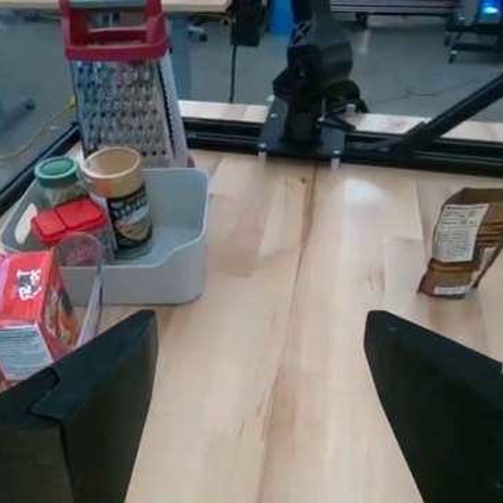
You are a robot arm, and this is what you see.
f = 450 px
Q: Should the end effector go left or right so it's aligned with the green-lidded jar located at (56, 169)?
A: left
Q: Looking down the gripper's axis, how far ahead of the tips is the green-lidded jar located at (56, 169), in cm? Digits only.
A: 36.6
